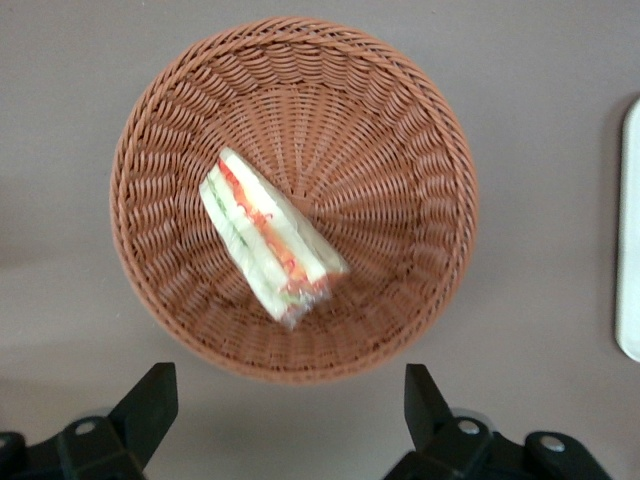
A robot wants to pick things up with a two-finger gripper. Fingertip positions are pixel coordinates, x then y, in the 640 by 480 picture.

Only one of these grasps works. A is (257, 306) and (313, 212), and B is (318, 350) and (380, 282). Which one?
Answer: A

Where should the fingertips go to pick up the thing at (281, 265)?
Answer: [[247, 290], [312, 219]]

